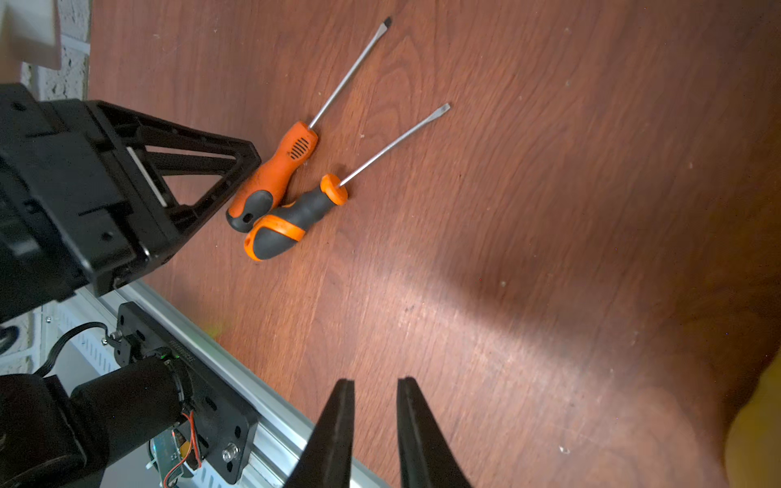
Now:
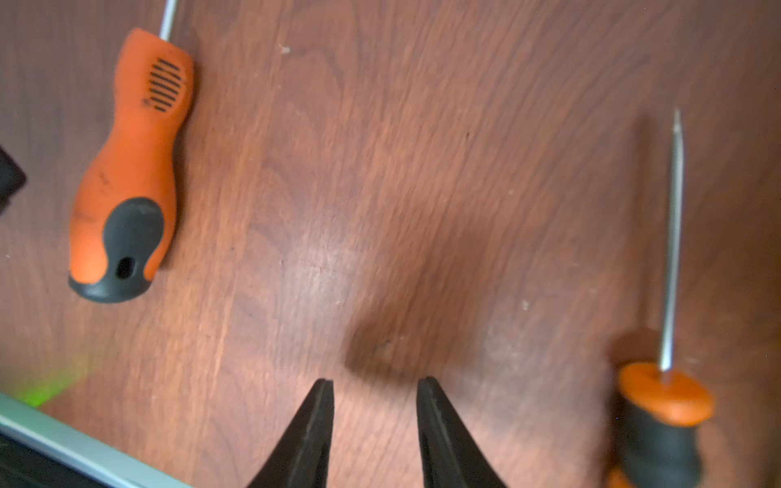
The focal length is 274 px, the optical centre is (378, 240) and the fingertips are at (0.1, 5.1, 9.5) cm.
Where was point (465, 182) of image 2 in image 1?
[460, 203]
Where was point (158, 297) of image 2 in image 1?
[285, 271]
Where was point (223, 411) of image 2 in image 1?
[313, 349]
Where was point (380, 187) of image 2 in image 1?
[410, 206]
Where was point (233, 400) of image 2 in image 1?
[319, 341]
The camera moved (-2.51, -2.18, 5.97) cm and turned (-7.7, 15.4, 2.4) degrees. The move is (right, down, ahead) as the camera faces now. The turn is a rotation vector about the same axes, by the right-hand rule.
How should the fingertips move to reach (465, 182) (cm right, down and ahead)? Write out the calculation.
Same point in image 1: (460, 203)
Lens distortion: small
Corrected for the turn = (460, 203) rotated by (7.7, -15.4, -2.4) degrees = (383, 165)
Shift in x = 383 − 465 = -82 px
Pixels from centre = 383 − 378 = 5 px
Depth = (focal length × move right − pixels from centre × move ahead) / shift = (274 × (-2.51) − 5 × 5.97) / (-82) = (-687.74 − 29.85) / (-82) = -717.59 / (-82) = 8.8 cm
Right of the camera ≈ 2.8 cm
Down from the camera ≈ -1.7 cm
Offset = (right, down, depth) − fingertips = (2.8, -1.7, 8.8) − (0.1, 5.1, 9.5) = (2.7, -6.8, -0.7) cm
Would the fingertips close on that exact spot? no
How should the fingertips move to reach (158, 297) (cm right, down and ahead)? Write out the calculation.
Same point in image 1: (285, 271)
Lens distortion: small
Corrected for the turn = (285, 271) rotated by (7.7, -15.4, -2.4) degrees = (194, 242)
Shift in y = 242 − 297 = -55 px
Pixels from centre = 242 − 240 = 2 px
Depth = (focal length × move down − pixels from centre × move ahead) / shift = (274 × (-2.18) − 2 × 5.97) / (-55) = (-597.32 − 11.94) / (-55) = -609.26 / (-55) = 11.1 cm
Right of the camera = (x − centre x) × depth / focal length = (158 − 378) × 11.1 / 274 = -8.9 cm
Down from the camera = (y − centre y) × depth / focal length = (297 − 240) × 11.1 / 274 = 2.3 cm
Offset = (right, down, depth) − fingertips = (-8.9, 2.3, 11.1) − (0.1, 5.1, 9.5) = (-9.0, -2.8, 1.6) cm
Would the fingertips close on that exact spot? no
